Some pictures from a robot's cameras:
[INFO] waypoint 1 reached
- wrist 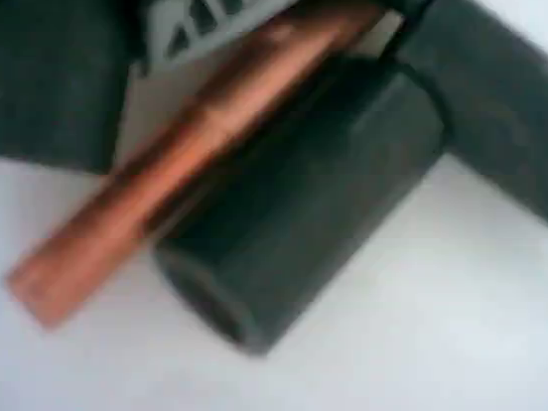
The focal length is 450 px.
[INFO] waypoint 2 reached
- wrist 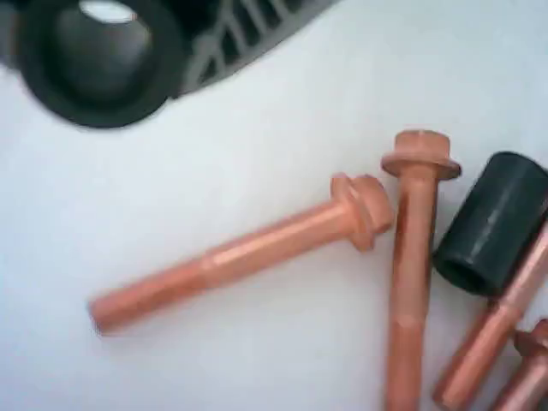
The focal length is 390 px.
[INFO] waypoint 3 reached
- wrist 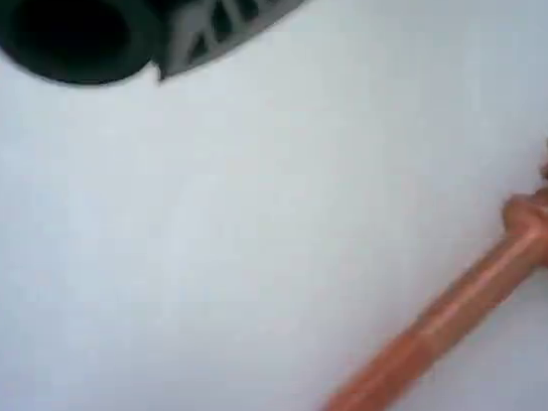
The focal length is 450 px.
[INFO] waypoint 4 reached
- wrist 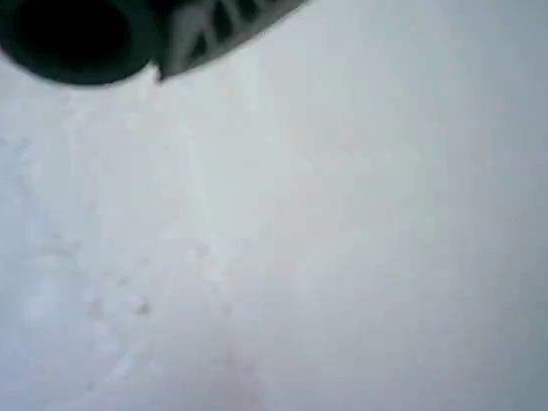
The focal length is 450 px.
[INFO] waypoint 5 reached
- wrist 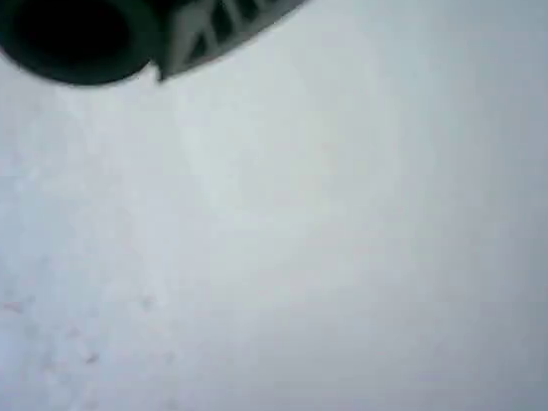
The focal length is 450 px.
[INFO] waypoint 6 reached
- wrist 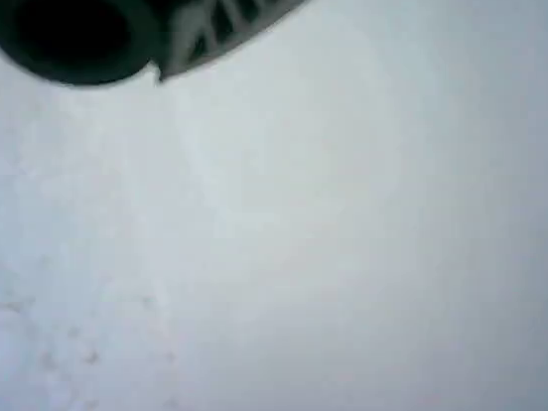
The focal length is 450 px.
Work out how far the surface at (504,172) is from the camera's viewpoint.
23.8 centimetres
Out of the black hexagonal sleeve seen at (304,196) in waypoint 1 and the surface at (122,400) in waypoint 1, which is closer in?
the black hexagonal sleeve seen at (304,196) in waypoint 1
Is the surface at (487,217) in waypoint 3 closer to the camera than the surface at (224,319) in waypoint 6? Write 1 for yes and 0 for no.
1
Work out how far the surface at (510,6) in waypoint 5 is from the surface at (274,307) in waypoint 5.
19.7 centimetres
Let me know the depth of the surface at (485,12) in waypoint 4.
19.6 centimetres
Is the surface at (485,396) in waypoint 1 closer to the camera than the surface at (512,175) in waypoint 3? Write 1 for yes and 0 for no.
1
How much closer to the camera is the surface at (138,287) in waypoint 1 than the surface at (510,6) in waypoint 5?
5.4 centimetres
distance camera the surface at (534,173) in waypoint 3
22.0 centimetres
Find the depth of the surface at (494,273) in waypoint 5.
25.2 centimetres
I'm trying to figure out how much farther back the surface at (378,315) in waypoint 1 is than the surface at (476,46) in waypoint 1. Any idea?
5.7 centimetres
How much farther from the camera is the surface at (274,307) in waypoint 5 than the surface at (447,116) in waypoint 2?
4.4 centimetres
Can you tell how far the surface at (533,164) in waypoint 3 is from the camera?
21.9 centimetres
